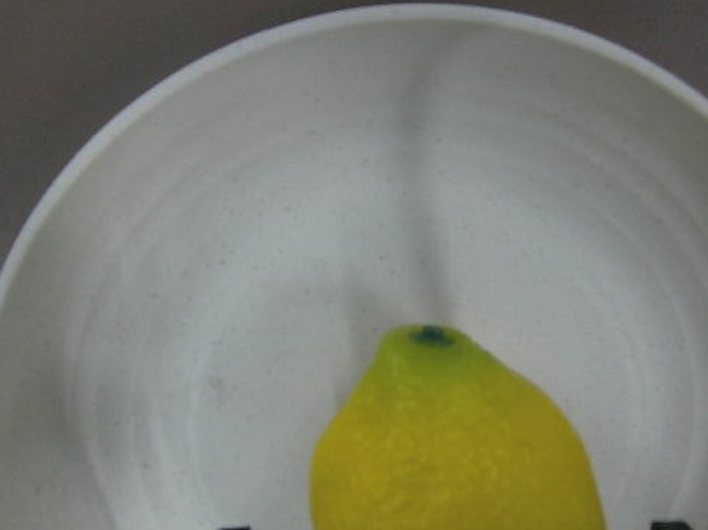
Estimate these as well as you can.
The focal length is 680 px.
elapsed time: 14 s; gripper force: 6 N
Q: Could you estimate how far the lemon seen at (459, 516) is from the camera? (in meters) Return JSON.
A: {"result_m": 0.11}
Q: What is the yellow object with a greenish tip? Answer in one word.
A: Lemon
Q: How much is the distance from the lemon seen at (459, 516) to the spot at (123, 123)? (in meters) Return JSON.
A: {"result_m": 0.10}
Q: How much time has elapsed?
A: 14 s
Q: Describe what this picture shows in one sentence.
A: A yellow lemon with a green tip sits in a speckled off-white bowl on a dark greyish-brown surface, seen from above.
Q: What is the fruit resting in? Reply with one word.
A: Bowl
